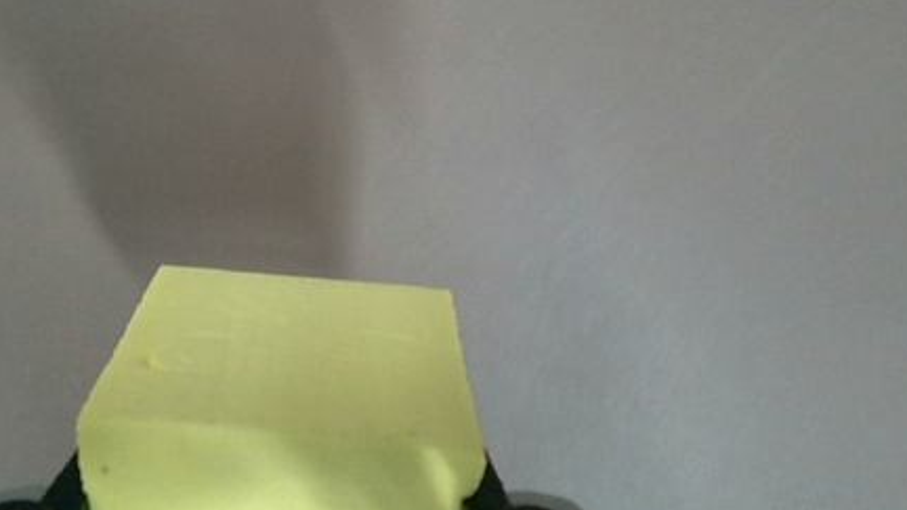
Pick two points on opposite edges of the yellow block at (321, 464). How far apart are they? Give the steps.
Real size ≈ 5.9 cm
Edge pixels: (80, 464), (483, 464)
Apparent size = 483 − 80 = 403 px
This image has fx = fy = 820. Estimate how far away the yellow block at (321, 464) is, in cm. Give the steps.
Distance from the camera = focal length × real size ÷ apparent size = 820 × 5.9 ÷ 403 = 12.0 cm
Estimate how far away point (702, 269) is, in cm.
24.3
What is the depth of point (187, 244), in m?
0.244
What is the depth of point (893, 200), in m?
0.236
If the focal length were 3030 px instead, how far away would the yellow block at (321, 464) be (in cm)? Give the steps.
Distance from the camera = focal length × real size ÷ apparent size = 3030 × 5.9 ÷ 403 = 44.4 cm
